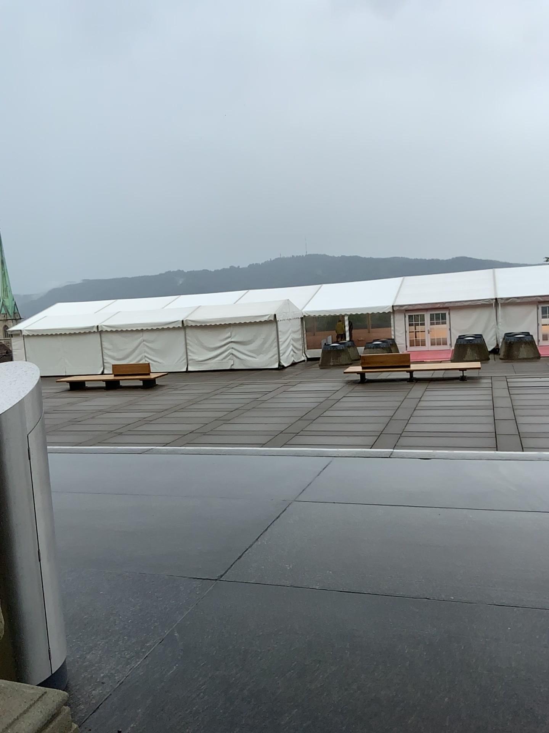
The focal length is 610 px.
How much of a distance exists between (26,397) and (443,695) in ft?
6.07

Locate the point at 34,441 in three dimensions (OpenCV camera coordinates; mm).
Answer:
(-894, 283, 2262)

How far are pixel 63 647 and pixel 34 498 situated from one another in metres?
0.63

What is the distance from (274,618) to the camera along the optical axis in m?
2.81

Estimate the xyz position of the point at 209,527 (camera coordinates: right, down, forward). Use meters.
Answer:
(-0.44, 1.07, 4.03)

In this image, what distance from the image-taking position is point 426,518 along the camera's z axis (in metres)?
4.01

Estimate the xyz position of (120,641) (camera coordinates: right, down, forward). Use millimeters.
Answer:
(-686, 1221, 2695)

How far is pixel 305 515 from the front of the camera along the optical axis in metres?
4.16

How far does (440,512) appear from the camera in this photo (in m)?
4.10

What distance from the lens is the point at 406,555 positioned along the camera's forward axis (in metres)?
3.44

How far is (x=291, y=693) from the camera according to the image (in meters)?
2.26

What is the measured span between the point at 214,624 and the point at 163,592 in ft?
1.53

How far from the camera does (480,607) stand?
281 centimetres

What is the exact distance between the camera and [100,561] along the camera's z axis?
360cm

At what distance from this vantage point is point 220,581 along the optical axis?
3.24 metres

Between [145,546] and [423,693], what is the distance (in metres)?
2.05
